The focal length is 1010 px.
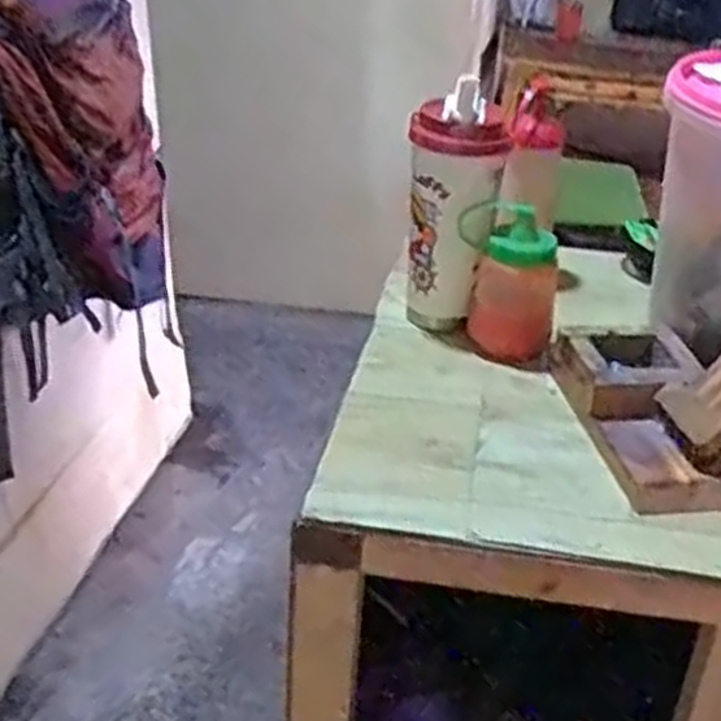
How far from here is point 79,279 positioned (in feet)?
5.72

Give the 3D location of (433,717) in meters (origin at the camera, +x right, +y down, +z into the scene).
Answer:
(0.063, 0.310, 0.866)

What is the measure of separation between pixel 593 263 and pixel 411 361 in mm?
286

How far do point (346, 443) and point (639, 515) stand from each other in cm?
22.3

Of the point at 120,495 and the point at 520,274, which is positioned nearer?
the point at 520,274

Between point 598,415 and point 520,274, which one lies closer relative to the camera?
point 598,415

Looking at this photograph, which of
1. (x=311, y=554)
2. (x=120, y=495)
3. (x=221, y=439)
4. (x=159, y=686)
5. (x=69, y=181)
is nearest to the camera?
(x=311, y=554)

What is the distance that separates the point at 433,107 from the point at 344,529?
397 mm

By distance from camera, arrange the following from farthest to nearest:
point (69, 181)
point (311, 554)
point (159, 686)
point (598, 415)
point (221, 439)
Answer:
point (221, 439), point (159, 686), point (69, 181), point (598, 415), point (311, 554)

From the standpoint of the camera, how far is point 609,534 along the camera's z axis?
0.67m

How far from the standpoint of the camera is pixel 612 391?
774 millimetres

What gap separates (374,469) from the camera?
73.9 cm

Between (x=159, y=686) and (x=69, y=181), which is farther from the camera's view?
(x=159, y=686)

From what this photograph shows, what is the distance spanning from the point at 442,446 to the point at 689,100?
327 millimetres

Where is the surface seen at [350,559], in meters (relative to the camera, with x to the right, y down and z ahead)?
(-0.007, 0.140, 0.711)

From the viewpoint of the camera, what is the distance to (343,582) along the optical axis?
0.72m

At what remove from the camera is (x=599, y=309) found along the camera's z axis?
1.03 m

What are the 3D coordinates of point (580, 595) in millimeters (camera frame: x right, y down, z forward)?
(145, 155, 657)

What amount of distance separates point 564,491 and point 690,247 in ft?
0.88

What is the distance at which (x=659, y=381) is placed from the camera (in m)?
0.77

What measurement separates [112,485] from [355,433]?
1.57 m

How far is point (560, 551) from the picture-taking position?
0.66m

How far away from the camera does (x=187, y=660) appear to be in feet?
6.40
